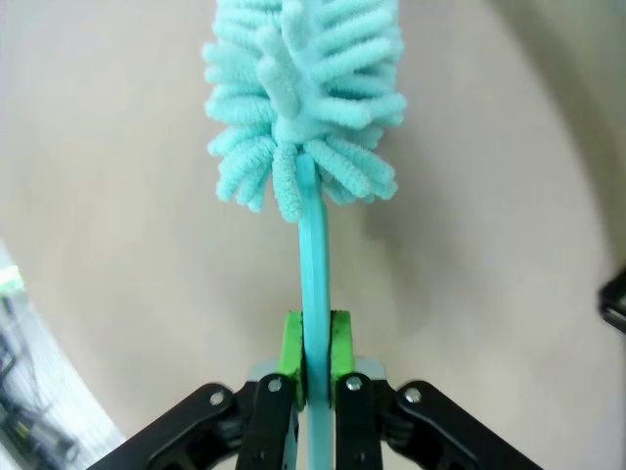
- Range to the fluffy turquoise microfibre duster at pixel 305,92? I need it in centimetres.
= 10.6
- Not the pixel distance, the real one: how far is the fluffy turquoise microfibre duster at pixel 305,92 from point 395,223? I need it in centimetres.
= 12.1
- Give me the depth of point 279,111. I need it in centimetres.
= 10.6
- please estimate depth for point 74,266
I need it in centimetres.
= 24.3
